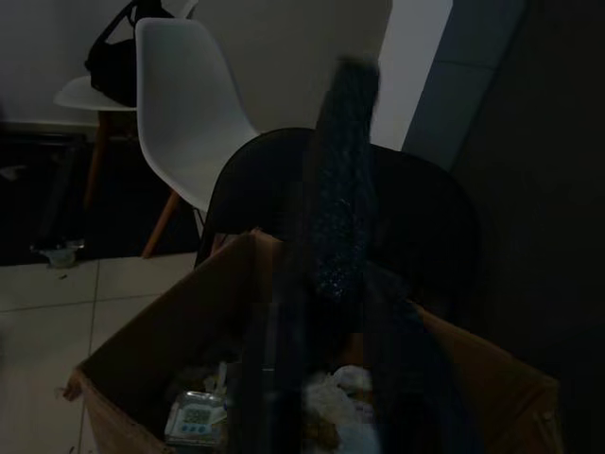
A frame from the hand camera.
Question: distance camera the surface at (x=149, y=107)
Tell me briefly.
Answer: Its depth is about 108.9 centimetres.

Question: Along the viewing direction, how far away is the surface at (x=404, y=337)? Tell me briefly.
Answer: I'd estimate 7.6 centimetres.

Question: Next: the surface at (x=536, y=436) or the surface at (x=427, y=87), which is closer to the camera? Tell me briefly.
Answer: The surface at (x=536, y=436) sits closer.

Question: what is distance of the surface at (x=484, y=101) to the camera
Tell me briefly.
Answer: Roughly 67.7 centimetres.

